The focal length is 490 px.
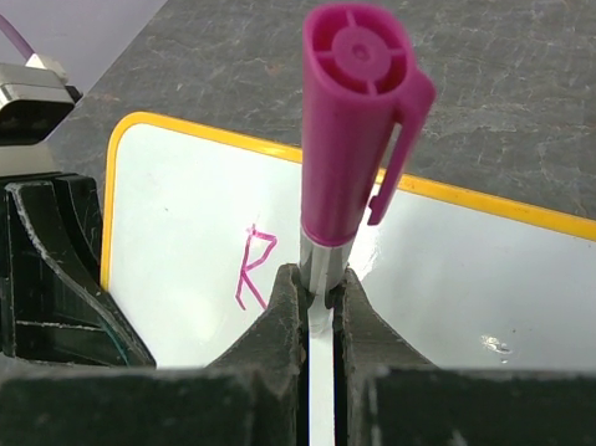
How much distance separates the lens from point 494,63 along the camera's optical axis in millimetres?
405

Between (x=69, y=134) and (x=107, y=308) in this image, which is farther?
(x=69, y=134)

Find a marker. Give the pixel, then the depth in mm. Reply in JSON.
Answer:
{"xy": [350, 121], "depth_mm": 59}

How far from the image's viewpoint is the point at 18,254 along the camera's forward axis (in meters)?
0.267

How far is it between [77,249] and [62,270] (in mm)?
20

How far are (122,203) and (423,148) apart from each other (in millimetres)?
245

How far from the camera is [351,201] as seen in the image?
0.256ft

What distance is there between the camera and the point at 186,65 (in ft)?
1.939

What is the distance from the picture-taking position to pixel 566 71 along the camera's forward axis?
0.372 meters

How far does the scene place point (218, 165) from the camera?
0.223 m

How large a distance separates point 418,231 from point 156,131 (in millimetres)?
139

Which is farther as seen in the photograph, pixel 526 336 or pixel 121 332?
pixel 121 332

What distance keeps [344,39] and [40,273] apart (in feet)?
0.898

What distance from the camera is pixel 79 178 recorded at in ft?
0.960

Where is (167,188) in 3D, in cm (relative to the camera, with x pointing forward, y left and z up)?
(24.2, 6.3, 1.7)

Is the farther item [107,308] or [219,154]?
[107,308]

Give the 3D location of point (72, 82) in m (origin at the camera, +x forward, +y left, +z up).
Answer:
(0.699, 0.315, 0.198)

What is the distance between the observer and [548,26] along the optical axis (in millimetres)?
398
